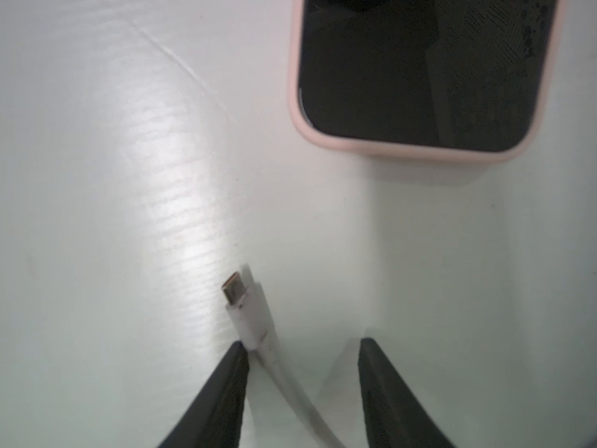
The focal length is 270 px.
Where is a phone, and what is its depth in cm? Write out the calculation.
Location: (423, 49)
Edge pixels: (290, 58), (551, 65)
Apparent size = √((551 - 290)² + (65 - 58)²) = 261 px
True size ≈ 8.1 cm
Distance from the camera = focal length · true size / apparent size = 270 · 8.1 / 261 = 8.4 cm
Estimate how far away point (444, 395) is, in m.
0.11
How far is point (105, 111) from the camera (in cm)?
8.4
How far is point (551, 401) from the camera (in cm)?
11.0
